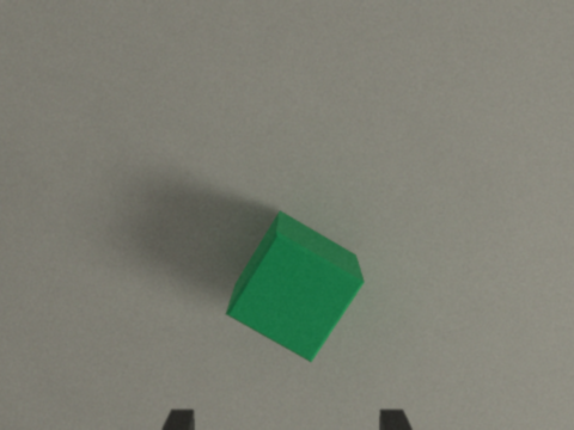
### Kindly provide the distance between the spot at pixel [466, 12] and the block at [295, 287]. Answer in centimetres. Tell me briefly.
Estimated: 10.3 centimeters.

### The block at [295, 287] is how far from the camera? Answer in centimetres. Answer in a sentence.
I'd say 18.1 centimeters.

### Compute the norm of the vector from the spot at pixel [60, 351] to the spot at pixel [403, 147]. Answer in centimetres. Tell me briefly.
Somewhere around 14.4 centimeters.

### How far off is the spot at pixel [16, 7] from whoever took this picture? Answer in centimetres. Tell me briefly.
19.5 centimeters, roughly.

### Straight-line distance, the spot at pixel [258, 238] to the spot at pixel [488, 305]? Answer in centimetres. Answer in a sentence.
It's about 8.4 centimeters.

### Is the camera more than 30 centimeters away from the spot at pixel [60, 351]?
No.

